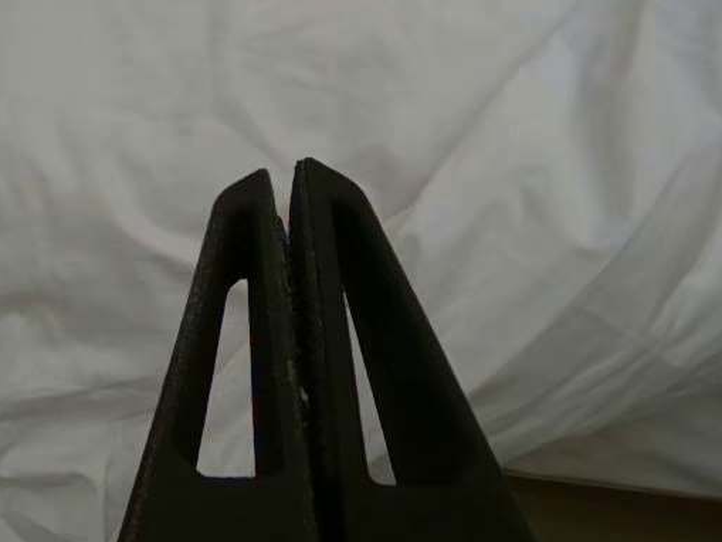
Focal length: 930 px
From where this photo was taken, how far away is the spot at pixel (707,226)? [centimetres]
The spot at pixel (707,226) sits about 44.7 cm away.
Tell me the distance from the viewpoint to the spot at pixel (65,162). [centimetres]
Depth: 46.5 cm.
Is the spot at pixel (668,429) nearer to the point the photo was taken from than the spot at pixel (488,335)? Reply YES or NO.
NO
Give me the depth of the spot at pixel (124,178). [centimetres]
It's about 46.7 cm away.
